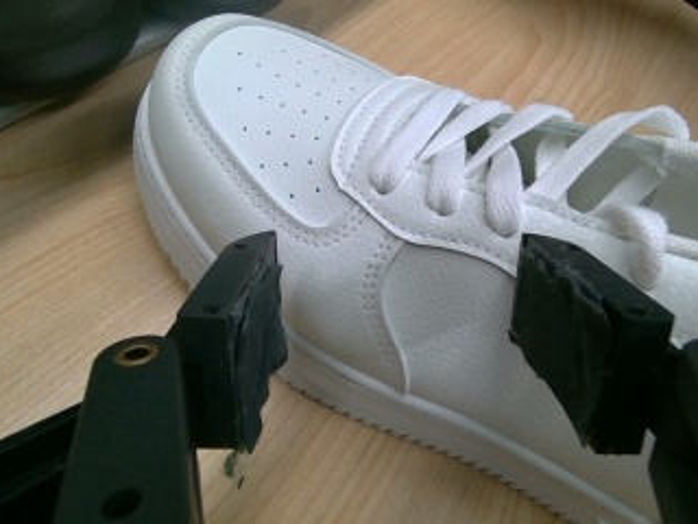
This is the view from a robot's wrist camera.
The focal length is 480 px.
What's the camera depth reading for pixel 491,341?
about 4.8 in

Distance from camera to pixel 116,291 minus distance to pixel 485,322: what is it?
about 1.5 in

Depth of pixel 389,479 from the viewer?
about 6.1 in

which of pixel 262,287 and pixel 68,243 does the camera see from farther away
pixel 68,243

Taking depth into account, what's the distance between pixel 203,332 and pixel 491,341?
about 3.1 in

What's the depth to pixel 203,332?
about 2.8 in

